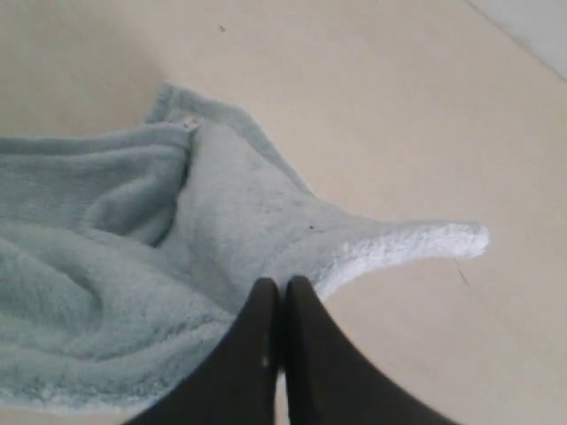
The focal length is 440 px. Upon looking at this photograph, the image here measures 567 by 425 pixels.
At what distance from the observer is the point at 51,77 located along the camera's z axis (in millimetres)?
407

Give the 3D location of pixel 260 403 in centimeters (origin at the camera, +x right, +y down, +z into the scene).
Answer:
(-0.3, 3.0, 6.3)

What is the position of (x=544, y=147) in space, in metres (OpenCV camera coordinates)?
(0.260, -0.047, 0.438)

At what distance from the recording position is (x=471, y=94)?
443 millimetres

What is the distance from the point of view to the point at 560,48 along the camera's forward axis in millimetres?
436

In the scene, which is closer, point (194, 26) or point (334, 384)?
point (334, 384)

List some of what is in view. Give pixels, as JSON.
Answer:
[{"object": "towel", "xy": [178, 240]}]

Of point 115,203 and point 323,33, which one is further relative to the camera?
point 323,33

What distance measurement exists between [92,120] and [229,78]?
0.432ft

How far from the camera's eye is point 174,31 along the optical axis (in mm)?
427

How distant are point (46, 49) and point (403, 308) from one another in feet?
1.341

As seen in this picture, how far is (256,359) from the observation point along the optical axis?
0.077m

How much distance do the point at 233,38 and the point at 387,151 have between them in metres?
0.188

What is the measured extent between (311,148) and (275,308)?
32.9cm

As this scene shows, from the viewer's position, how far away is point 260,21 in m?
0.438

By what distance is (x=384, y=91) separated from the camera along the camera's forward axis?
1.428ft

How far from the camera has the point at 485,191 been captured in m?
0.425

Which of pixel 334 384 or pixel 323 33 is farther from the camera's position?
pixel 323 33
